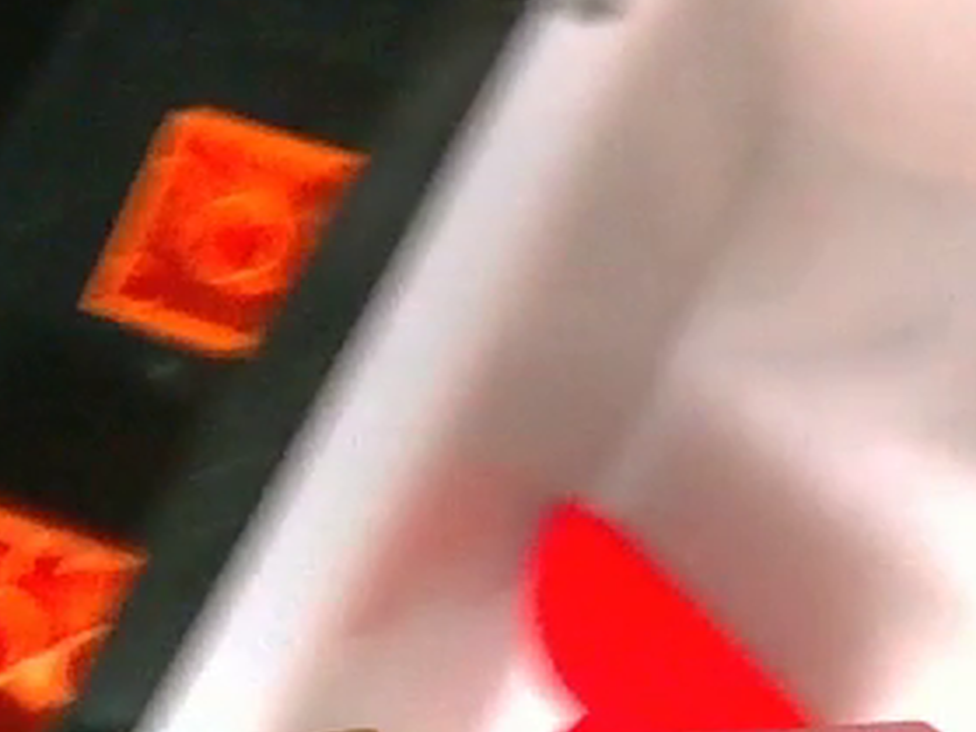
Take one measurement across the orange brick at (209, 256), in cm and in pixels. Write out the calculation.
Actual span ≈ 3.3 cm
Endpoints: (171, 337), (269, 131)
Span in pixels = √((269 - 171)² + (337 - 131)²) = 228 px
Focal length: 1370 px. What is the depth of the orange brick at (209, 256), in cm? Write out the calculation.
Distance = focal length × actual span / span in pixels = 1370 × 3.3 / 228 = 19.8 cm
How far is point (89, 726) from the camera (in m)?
0.126
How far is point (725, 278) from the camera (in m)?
0.209
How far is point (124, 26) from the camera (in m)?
0.236
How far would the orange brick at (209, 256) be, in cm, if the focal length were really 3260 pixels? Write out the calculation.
Distance = focal length × actual span / span in pixels = 3260 × 3.3 / 228 = 47.2 cm
